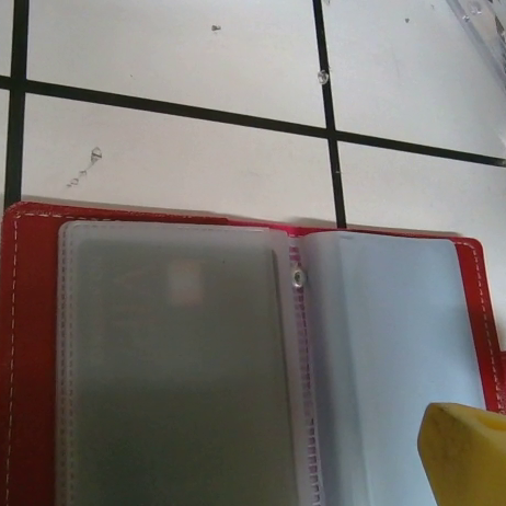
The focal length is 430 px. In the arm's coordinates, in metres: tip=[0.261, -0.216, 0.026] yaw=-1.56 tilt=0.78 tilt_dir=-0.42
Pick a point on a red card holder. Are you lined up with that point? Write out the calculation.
Red card holder: at (25, 345)
Spot straight below the gripper: (192, 418)
Offset right in the image ~ -0.038 m
Offset up in the image ~ 0.016 m
Image right, in the arm's axes = (cos(yaw), sin(yaw)) = (cos(-1.56), sin(-1.56)) = (0.011, -1.000)
Image up, in the arm's axes = (-sin(yaw), cos(yaw)) = (1.000, 0.011)
Move = offset right * image right + offset up * image up = -0.038 * (0.011, -1.000) + 0.016 * (1.000, 0.011) = (0.016, 0.038) m
Target = tip + move = (0.261, -0.216) + (0.016, 0.038) = (0.277, -0.178) m
Distance to move = sqrt(0.016**2 + 0.038**2) = 0.041 m
Lined up (within 0.02 m)? 0.041 >= 0.02, so no
